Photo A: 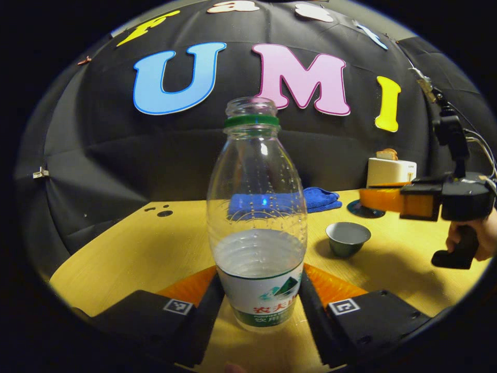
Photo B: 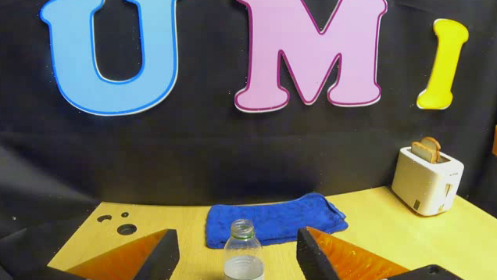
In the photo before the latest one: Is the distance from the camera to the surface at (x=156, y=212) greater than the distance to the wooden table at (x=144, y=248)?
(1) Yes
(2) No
1
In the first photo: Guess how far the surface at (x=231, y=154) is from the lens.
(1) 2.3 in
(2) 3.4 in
2
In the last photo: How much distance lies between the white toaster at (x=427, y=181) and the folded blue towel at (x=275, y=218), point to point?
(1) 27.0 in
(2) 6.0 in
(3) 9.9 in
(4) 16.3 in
4
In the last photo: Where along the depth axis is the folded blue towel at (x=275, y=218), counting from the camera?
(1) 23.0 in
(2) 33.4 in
1
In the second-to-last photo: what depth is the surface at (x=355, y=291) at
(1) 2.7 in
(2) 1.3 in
1
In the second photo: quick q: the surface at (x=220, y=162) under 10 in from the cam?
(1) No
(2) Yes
1
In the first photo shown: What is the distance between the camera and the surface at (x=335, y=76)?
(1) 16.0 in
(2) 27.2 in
1
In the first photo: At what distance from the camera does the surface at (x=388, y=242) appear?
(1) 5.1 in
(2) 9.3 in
2
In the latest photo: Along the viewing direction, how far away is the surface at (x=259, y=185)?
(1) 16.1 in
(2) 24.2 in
2
